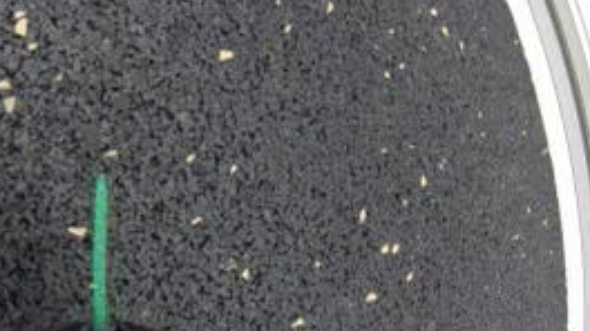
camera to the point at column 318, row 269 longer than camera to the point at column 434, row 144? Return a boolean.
false
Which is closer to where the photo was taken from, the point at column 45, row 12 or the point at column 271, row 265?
the point at column 45, row 12
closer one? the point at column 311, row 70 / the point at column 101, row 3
the point at column 101, row 3
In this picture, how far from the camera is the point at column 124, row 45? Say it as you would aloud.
one hundred forty-four millimetres
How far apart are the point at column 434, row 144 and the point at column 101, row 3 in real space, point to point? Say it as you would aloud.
one hundred fifty-nine millimetres
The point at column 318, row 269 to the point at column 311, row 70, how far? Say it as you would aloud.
seventy-two millimetres
